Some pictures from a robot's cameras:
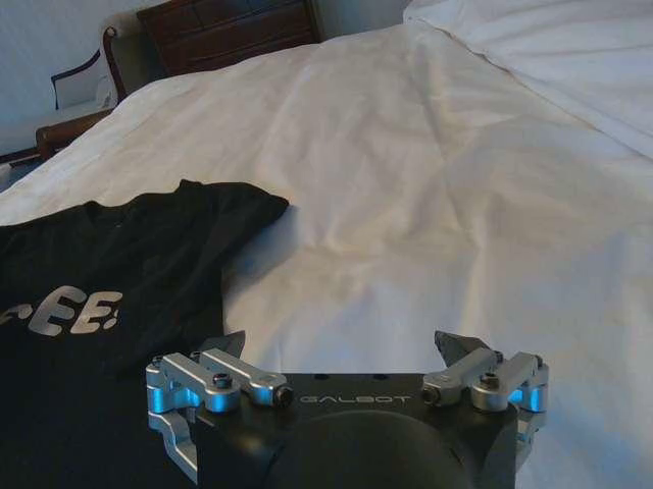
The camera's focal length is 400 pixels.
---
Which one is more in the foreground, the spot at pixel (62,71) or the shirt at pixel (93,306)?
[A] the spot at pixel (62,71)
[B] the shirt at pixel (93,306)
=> B
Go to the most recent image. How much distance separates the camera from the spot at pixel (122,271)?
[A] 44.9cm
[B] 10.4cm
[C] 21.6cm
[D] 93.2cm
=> A
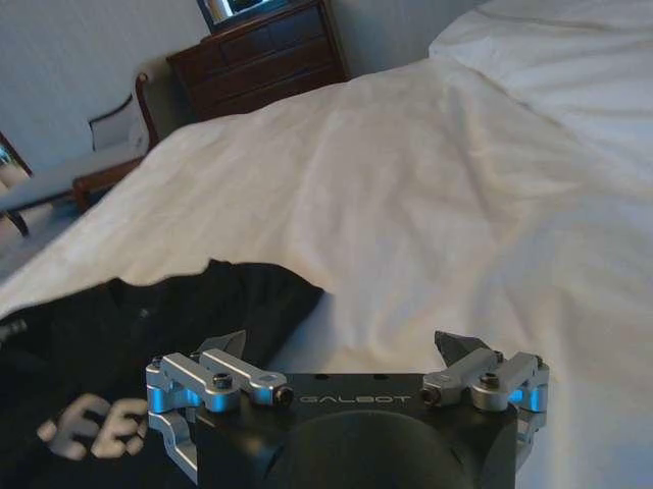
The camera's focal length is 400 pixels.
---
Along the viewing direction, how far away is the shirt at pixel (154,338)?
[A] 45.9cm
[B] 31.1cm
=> A
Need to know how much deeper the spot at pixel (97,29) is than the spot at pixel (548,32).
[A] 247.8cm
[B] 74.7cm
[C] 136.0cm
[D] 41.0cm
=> A
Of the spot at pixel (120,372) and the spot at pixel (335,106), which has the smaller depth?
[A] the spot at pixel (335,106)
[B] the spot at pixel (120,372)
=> B
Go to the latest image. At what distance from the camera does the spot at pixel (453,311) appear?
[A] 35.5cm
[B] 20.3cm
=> A
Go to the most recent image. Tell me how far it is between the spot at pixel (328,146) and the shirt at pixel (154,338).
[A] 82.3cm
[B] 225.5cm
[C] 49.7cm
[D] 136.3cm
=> C
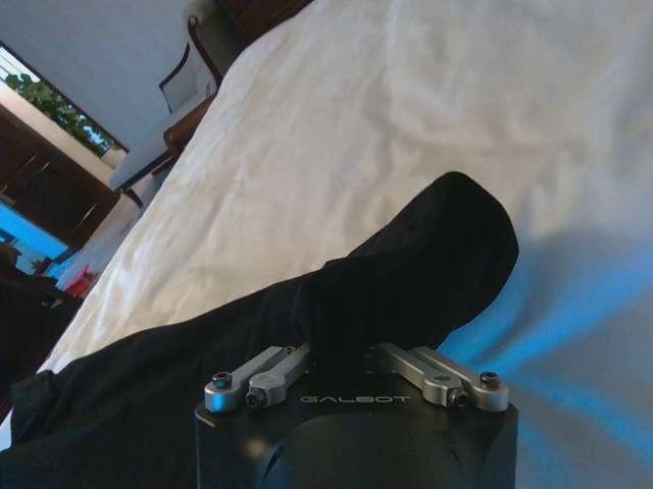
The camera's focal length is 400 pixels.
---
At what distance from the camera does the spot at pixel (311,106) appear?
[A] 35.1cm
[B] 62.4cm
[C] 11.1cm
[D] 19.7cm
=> B
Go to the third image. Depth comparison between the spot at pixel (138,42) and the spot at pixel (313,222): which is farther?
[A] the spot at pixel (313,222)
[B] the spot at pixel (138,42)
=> B
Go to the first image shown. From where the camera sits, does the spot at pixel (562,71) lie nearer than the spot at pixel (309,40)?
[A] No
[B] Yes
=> B
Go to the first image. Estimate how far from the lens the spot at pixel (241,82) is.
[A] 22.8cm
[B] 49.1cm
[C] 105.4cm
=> C
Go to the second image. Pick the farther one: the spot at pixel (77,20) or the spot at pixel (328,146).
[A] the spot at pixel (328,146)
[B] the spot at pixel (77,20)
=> B
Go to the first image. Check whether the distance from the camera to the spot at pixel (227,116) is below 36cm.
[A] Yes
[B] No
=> B
